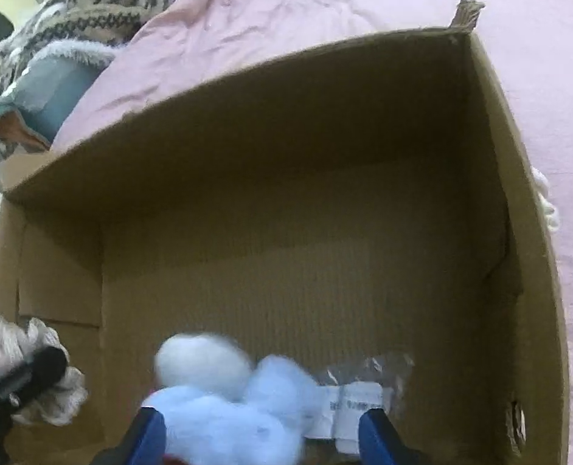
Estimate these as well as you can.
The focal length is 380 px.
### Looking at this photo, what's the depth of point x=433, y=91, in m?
0.155m.

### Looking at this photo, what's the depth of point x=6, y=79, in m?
0.675m.

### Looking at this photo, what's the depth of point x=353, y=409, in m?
0.175m.

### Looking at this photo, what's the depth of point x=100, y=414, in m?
0.233m.

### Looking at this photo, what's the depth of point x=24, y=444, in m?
0.165m.

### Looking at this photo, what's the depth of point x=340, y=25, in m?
0.577m.

